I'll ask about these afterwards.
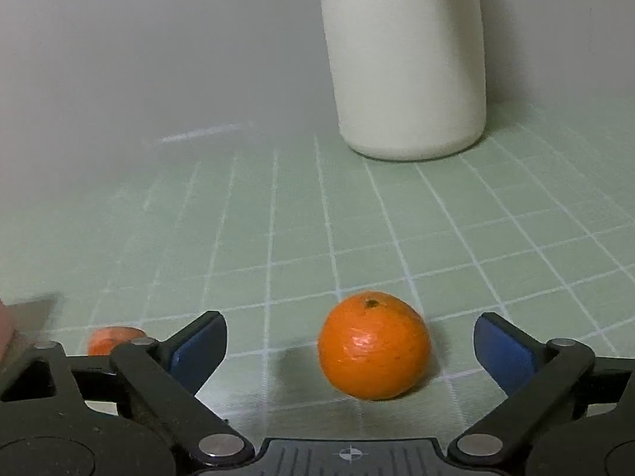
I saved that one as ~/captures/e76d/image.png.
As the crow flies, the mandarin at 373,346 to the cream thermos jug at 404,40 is 224 millimeters.
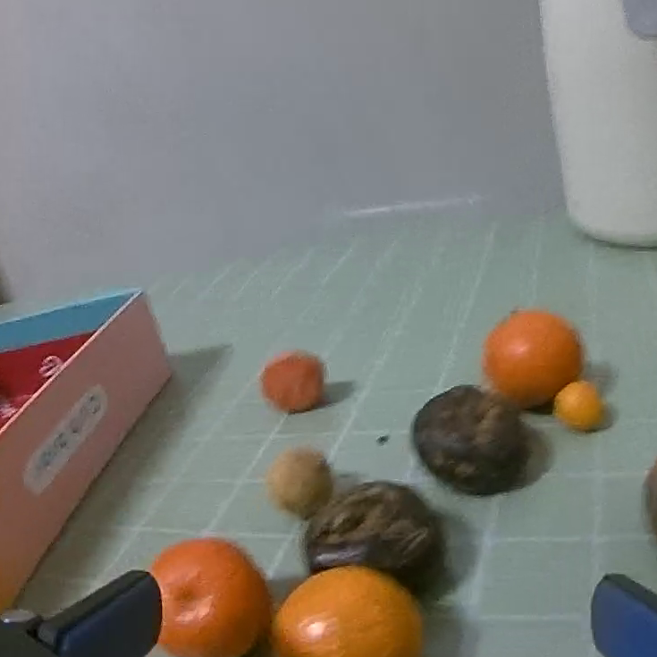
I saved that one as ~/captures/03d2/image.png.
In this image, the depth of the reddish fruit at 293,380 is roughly 315 millimeters.
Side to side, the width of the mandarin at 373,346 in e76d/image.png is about 43 millimeters.
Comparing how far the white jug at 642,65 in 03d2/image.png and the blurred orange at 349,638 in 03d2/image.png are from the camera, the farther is the white jug.
